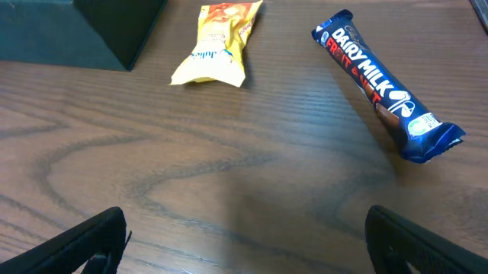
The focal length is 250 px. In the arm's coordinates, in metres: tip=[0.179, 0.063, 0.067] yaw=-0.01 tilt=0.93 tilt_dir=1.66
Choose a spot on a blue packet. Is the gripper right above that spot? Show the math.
Blue packet: pixel (424, 136)
Where the gripper would land: (257, 244)
Offset right in the picture ≈ 0.109 m
Offset up in the picture ≈ 0.059 m
Picture right, in the arm's axes = (cos(yaw), sin(yaw)) = (cos(-0.01), sin(-0.01)) = (1.000, -0.010)
Picture up, in the arm's axes = (-sin(yaw), cos(yaw)) = (0.010, 1.000)
Move = offset right × picture right + offset up × picture up = 0.109 × (1.000, -0.010) + 0.059 × (0.010, 1.000) = (0.110, 0.058) m
Target = tip + move = (0.179, 0.063) + (0.110, 0.058) = (0.289, 0.121) m
Distance to move = √(0.110² + 0.058²) = 0.124 m
Lined up (within 0.02 m)? 0.124 ≥ 0.02, so no
